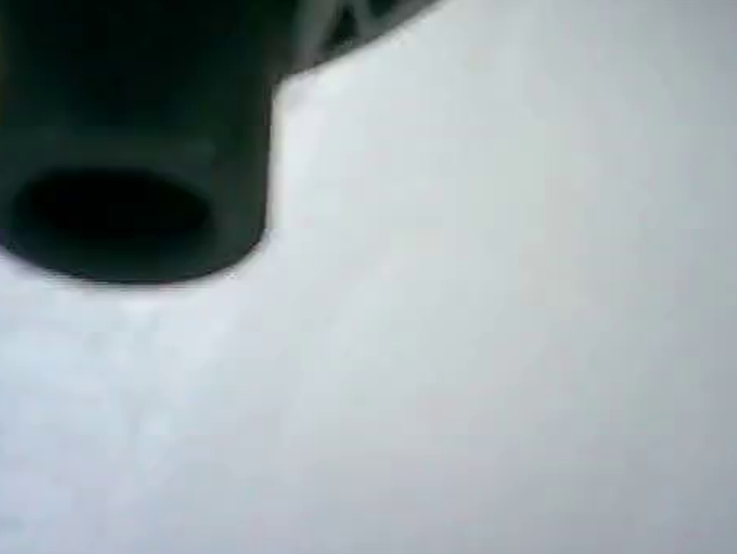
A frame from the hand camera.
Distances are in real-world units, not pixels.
Operator: How far do you reckon point (x=127, y=454) is from point (x=251, y=276)?
Robot: around 73 mm
Operator: How far away from the viewer does point (x=127, y=409) sit?
Robot: around 250 mm
Operator: Where along the depth axis is point (x=68, y=417), counting from the camera?
Robot: around 249 mm
Operator: What's the range from the camera to point (x=41, y=376)?
Robot: around 248 mm
Operator: how far is it point (x=288, y=200) to point (x=127, y=409)
Robot: around 88 mm
